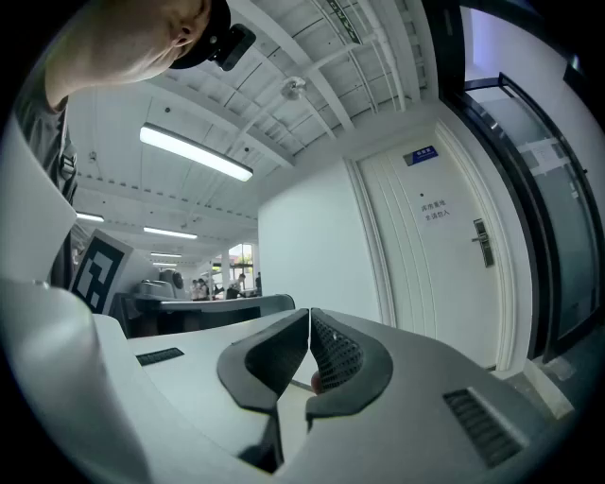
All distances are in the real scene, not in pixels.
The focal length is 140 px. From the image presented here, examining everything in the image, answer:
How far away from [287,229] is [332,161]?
2.888ft

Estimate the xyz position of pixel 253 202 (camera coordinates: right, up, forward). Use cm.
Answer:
(-101.4, 74.9, 271.7)

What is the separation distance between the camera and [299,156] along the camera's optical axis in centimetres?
168.4

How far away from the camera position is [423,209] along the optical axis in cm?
85.5

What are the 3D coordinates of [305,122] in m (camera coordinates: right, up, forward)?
(0.013, 1.289, 1.303)

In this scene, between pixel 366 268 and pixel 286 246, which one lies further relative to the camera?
pixel 286 246

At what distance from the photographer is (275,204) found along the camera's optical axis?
1.816 meters

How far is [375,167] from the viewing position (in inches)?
43.73

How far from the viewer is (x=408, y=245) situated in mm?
900

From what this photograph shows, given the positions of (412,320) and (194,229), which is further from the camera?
(194,229)

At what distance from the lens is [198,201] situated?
2.332m

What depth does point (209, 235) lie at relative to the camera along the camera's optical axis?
3488 millimetres

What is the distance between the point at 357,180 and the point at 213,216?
278.0cm

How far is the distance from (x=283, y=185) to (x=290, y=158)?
376 mm

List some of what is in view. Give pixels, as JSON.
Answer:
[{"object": "door lock", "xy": [482, 243]}]

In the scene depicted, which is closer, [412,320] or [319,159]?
[412,320]

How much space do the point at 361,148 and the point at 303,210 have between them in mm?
842

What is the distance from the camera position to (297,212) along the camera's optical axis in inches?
61.34
